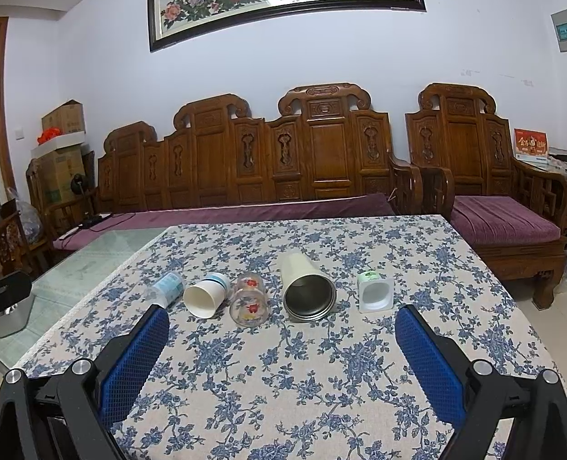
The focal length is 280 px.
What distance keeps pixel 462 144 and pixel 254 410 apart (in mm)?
1633

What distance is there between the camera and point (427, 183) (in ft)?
3.288

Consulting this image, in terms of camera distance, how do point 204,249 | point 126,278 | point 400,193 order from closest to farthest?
point 126,278 < point 204,249 < point 400,193

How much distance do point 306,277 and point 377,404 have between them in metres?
0.238

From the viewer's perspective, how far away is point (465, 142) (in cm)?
130.3

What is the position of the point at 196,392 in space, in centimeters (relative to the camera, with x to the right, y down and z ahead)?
(-12.3, 23.1, 33.6)

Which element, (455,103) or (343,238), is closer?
(343,238)

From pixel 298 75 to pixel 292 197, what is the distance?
721 millimetres

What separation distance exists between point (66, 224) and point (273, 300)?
186.4 centimetres

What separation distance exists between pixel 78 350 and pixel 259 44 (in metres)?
1.707

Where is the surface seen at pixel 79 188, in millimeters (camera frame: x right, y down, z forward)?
(-1484, -307, 1625)

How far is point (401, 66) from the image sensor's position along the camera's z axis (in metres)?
1.299

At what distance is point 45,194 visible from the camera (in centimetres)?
154.5

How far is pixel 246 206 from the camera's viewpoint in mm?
1553

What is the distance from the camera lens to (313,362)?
377 millimetres

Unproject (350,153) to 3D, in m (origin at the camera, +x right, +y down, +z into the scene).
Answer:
(0.367, -0.424, 1.473)

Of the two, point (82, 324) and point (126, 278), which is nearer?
point (82, 324)

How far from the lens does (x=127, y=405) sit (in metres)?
0.069

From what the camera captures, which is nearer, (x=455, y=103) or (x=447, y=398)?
(x=447, y=398)

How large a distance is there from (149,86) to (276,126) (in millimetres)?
1000

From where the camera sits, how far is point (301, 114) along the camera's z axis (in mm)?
1494

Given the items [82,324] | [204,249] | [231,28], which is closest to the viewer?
[82,324]

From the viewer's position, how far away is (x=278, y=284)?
589 millimetres
